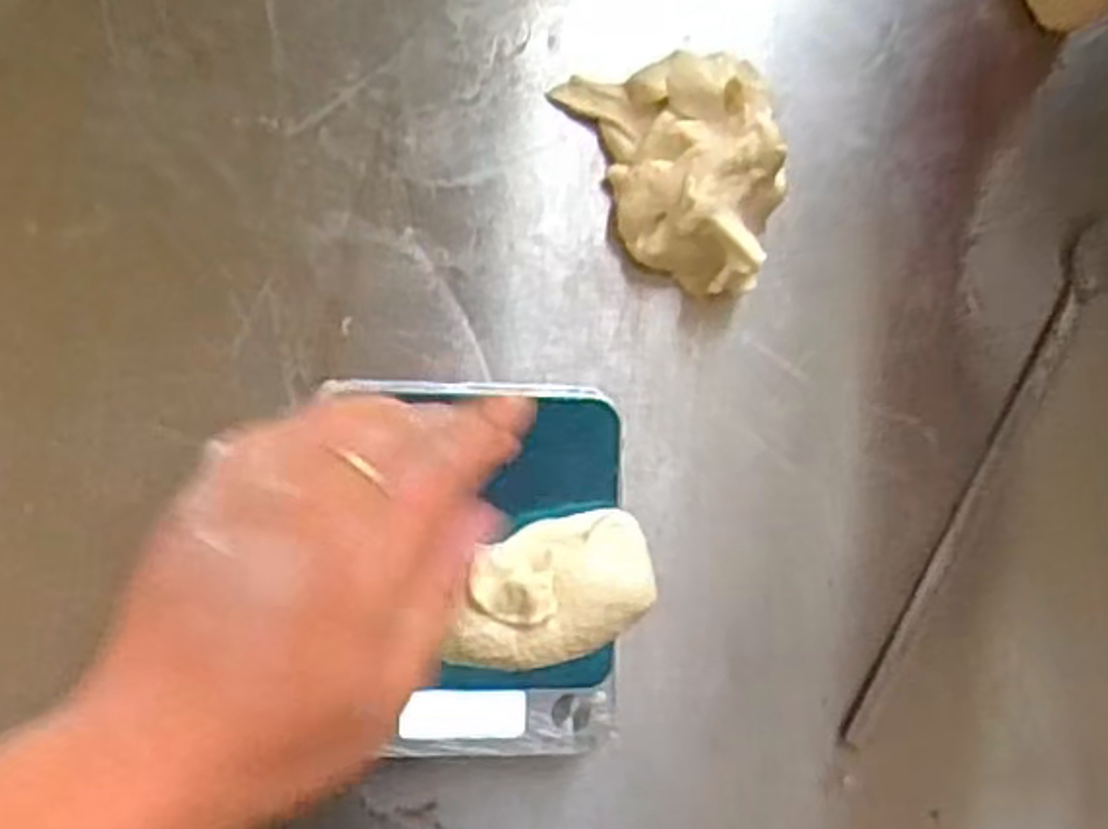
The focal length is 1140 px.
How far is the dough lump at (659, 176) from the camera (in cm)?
40.5
